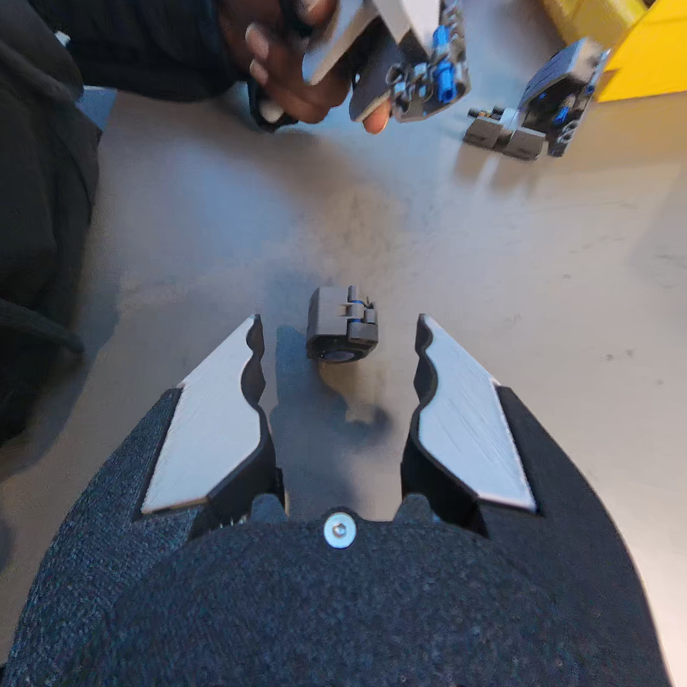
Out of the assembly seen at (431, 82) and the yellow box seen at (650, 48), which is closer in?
assembly
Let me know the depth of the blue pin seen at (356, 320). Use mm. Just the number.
136
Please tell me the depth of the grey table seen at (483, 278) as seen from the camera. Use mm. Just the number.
187
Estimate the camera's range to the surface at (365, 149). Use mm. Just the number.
226
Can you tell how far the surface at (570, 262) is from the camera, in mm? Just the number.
188
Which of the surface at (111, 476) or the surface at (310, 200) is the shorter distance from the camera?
surface at (111, 476)
